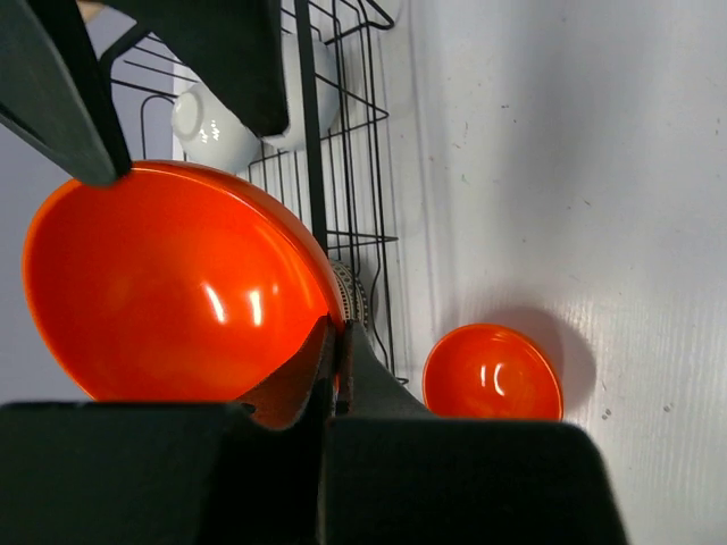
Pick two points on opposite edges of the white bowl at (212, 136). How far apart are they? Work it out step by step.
Actual size: about 10.4 cm
Edges: (176, 101), (243, 168)
Size in pixels = sqrt((243 - 176)^2 + (168 - 101)^2) = 95 px
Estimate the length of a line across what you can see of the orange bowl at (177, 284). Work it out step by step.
Actual size: about 10.6 cm
Edges: (24, 281), (335, 281)
Size in pixels = 335 - 24 = 311 px
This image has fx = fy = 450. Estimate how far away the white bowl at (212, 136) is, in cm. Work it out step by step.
Depth = focal length * actual size / size in pixels = 450 * 10.4 / 95 = 49.3 cm
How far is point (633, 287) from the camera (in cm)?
32.9
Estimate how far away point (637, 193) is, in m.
0.324
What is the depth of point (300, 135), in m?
0.453
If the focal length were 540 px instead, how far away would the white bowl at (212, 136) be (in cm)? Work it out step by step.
Depth = focal length * actual size / size in pixels = 540 * 10.4 / 95 = 59.1 cm
